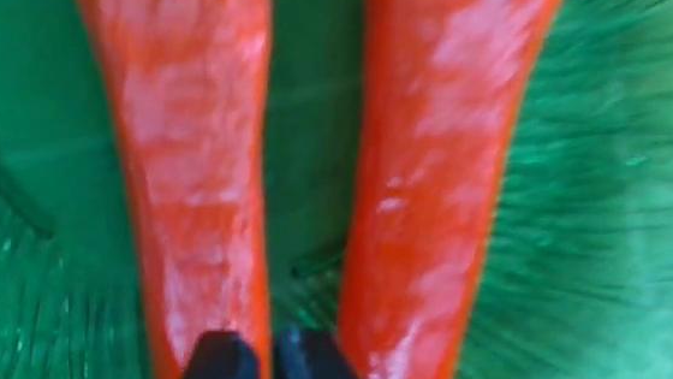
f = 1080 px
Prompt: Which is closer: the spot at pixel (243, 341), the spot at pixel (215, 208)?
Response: spot at pixel (243, 341)

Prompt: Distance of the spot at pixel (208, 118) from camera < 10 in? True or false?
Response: True

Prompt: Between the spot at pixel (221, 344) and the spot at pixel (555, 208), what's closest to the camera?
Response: spot at pixel (221, 344)

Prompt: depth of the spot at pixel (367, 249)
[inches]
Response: 8.2

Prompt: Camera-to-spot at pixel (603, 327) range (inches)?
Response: 9.2

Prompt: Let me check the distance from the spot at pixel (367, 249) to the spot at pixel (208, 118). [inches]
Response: 1.7

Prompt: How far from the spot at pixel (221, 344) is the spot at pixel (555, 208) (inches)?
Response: 5.3

